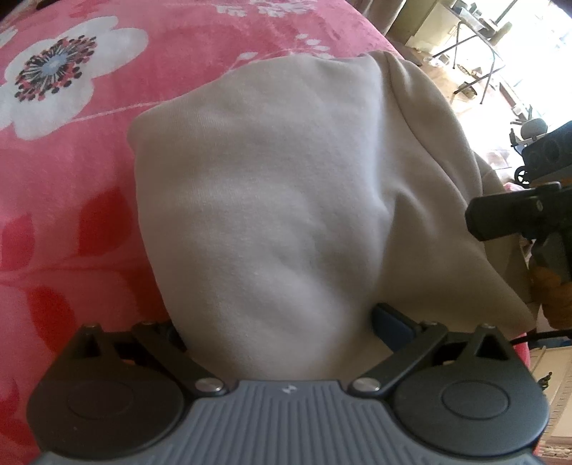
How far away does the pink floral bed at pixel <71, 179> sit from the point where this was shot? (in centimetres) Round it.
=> 15 centimetres
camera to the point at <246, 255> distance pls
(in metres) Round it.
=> 0.10 metres
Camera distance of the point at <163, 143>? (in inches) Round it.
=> 4 inches
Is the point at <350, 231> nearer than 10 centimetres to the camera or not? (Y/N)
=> N
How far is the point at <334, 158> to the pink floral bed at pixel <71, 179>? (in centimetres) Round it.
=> 19 centimetres
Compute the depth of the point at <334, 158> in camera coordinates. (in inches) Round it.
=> 5 inches
